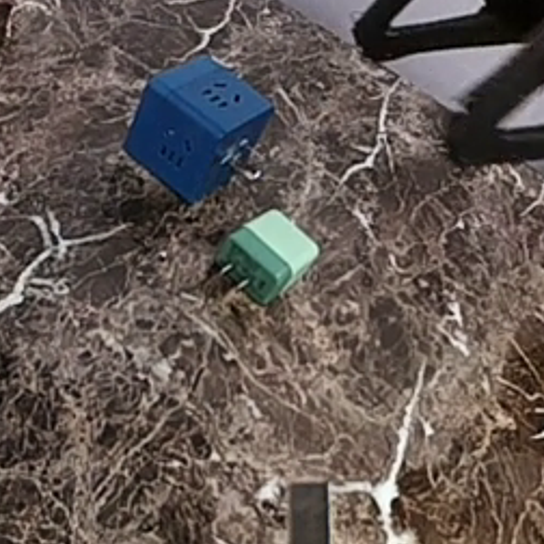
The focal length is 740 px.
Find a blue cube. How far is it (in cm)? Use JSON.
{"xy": [199, 119], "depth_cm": 39.7}
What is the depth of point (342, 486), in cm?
37.7
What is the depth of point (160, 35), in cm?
52.7
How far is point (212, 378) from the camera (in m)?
0.38
